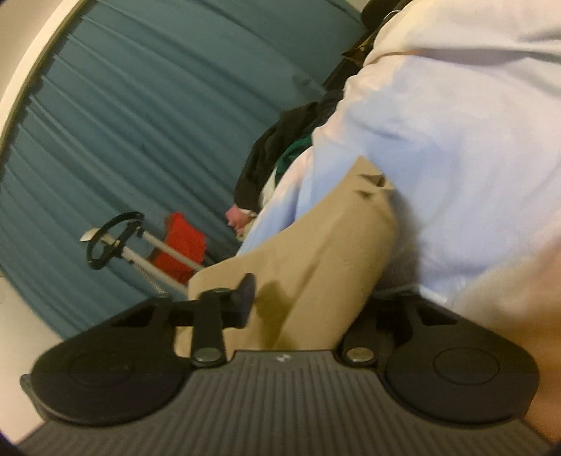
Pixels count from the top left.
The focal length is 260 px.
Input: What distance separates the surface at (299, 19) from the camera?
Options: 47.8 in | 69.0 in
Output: 47.8 in
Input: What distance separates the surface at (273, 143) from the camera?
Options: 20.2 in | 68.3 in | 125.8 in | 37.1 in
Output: 37.1 in
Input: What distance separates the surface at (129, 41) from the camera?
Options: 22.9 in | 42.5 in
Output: 42.5 in
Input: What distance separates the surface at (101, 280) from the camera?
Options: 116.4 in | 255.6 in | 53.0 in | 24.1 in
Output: 53.0 in
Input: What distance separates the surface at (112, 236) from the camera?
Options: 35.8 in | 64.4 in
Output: 35.8 in
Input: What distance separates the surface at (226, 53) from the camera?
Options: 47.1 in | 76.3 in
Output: 47.1 in
